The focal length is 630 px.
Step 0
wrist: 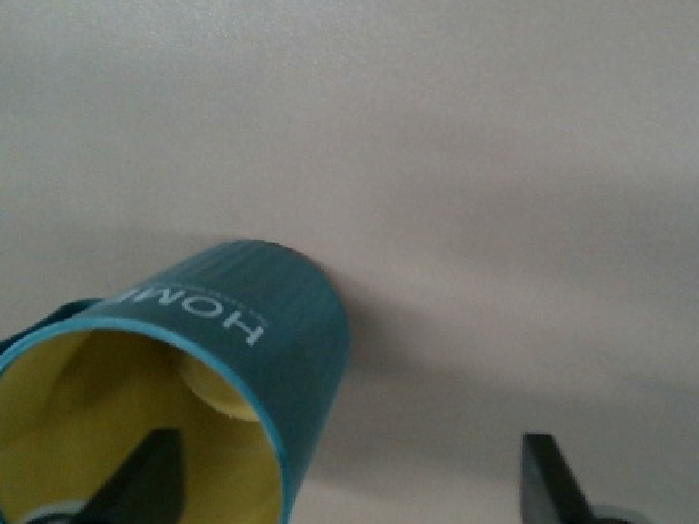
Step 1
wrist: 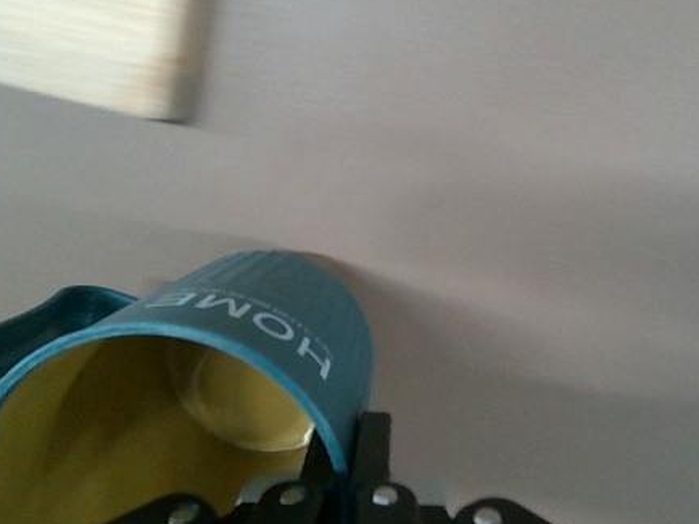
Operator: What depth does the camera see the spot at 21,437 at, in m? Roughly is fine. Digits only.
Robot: 0.16
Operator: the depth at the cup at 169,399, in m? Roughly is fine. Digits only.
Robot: 0.22
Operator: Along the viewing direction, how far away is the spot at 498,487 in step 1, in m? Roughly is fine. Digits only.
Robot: 0.23
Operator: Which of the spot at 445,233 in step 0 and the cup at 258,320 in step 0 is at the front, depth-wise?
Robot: cup at 258,320 in step 0
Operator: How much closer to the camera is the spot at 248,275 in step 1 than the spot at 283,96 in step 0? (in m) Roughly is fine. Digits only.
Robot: 0.04
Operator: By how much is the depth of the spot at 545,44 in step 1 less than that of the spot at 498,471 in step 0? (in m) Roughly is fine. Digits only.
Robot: 0.05
